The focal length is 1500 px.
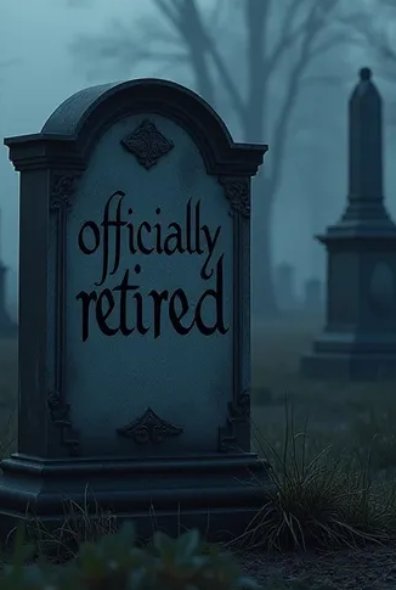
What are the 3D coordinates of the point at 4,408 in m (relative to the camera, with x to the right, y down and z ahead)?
(-1.55, 0.90, 12.00)

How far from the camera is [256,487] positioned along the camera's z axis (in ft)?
19.1

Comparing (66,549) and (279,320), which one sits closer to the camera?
(66,549)

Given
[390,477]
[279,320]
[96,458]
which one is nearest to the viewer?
[96,458]

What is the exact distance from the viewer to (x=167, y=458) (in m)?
5.84

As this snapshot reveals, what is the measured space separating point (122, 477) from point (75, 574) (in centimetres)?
196

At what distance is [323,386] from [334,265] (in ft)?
9.19

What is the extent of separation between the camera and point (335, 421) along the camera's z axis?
1127 cm

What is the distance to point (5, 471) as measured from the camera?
5788 millimetres

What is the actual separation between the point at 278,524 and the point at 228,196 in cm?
135

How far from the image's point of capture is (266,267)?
43.0 meters

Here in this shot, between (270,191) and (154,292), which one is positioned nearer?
(154,292)

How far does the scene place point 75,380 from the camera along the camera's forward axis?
5.76 meters

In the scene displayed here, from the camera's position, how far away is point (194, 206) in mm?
6013

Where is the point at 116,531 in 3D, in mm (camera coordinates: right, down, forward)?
(-295, 847, 5390)

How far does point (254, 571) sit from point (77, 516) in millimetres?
702

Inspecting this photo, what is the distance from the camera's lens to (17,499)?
553 centimetres

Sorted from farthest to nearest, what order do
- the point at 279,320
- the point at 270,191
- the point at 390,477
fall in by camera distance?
the point at 270,191 → the point at 279,320 → the point at 390,477

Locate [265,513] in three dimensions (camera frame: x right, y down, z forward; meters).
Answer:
(0.26, 0.83, 5.68)

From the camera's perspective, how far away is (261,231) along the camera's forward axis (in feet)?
147

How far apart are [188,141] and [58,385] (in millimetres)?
1123

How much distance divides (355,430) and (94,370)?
3914mm

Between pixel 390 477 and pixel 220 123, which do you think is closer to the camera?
pixel 220 123
